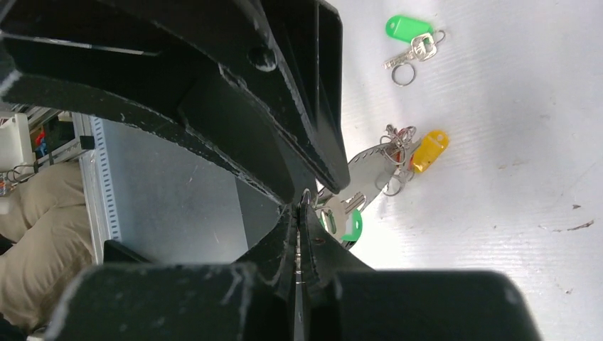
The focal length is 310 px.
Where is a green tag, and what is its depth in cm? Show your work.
Location: (404, 28)
Opposite edges: (386, 24), (422, 33)
Apparent span = sqrt((422 - 386)^2 + (33 - 24)^2) = 37 px
True span: about 3.8 cm
Depth = focal length * true span / apparent span = 310 * 3.8 / 37 = 31.8 cm
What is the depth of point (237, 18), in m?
0.077
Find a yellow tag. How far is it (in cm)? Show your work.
Location: (434, 142)
Opposite edges: (413, 167), (444, 132)
Apparent span = sqrt((444 - 413)^2 + (167 - 132)^2) = 47 px
True span: about 4.4 cm
Depth = focal length * true span / apparent span = 310 * 4.4 / 47 = 29.0 cm
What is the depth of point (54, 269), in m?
0.651
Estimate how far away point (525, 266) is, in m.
0.266
